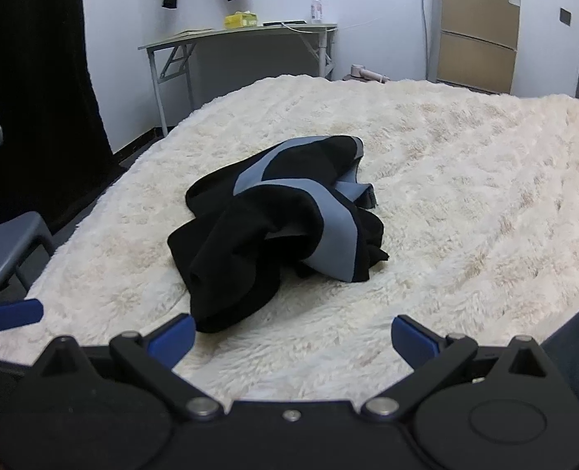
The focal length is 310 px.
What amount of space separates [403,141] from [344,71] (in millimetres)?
1269

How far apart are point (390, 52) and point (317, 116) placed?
3.895 feet

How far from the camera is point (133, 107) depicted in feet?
5.882

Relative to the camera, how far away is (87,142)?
1395 millimetres

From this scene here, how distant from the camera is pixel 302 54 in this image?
1520mm

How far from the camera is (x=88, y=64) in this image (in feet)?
4.330

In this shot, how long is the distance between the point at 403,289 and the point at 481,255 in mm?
110

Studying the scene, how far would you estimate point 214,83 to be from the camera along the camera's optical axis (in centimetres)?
174.8

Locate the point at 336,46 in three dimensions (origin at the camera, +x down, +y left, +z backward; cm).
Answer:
(-104.1, -25.3, -145.3)

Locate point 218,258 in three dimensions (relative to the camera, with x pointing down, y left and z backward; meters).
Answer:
(0.017, 0.051, -0.214)

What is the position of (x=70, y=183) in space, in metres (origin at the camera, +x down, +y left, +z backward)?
(-0.289, 1.181, -1.337)

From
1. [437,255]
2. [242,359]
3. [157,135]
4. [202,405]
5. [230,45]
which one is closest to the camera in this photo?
[202,405]

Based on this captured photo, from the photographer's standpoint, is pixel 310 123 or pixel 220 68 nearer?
pixel 310 123

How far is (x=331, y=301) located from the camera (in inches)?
10.46

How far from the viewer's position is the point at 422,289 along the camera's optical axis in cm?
27.3

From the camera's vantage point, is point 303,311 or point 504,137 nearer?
point 303,311

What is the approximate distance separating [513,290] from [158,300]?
1.203 ft

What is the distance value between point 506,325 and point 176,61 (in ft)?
6.063

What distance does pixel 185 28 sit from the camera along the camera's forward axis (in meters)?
1.532

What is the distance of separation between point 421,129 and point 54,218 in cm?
166.3

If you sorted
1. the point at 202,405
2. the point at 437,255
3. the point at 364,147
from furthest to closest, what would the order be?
the point at 364,147, the point at 437,255, the point at 202,405

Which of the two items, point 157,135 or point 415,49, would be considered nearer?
point 415,49

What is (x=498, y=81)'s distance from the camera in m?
1.001
